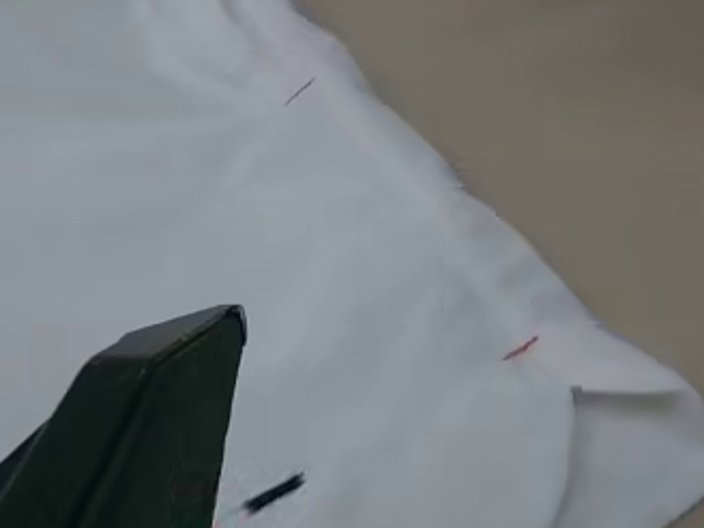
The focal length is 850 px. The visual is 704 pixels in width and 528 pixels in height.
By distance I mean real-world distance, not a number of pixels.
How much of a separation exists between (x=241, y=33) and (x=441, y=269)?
0.127 metres

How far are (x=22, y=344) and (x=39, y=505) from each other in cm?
14.9

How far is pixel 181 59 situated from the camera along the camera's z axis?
0.277 meters

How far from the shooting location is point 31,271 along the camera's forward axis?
0.718 feet

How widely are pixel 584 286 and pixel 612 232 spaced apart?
20mm

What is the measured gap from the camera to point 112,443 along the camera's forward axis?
0.225 feet

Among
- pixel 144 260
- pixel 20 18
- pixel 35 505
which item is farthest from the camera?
pixel 20 18

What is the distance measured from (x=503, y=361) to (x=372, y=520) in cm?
4.6

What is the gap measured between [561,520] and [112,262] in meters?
0.125

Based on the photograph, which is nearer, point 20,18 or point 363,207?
point 363,207

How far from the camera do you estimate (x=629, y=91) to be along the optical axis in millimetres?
247

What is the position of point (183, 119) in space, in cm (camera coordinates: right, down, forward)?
(-4.9, -4.2, 25.4)

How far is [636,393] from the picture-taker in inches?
6.91

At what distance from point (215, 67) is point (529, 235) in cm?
11.9

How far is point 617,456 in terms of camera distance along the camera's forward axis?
167 mm

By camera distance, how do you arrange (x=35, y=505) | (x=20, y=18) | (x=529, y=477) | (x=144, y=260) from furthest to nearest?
(x=20, y=18) > (x=144, y=260) > (x=529, y=477) > (x=35, y=505)

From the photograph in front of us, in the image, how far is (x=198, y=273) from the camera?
0.210 meters

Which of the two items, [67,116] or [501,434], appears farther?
[67,116]

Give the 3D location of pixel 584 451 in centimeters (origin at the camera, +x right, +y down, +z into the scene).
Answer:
(4.8, 3.9, 16.9)

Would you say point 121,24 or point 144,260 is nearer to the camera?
point 144,260

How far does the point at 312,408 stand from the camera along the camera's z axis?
0.596 ft

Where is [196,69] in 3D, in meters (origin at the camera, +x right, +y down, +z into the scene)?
(-0.049, -0.061, 0.273)

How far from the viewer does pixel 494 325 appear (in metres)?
0.191
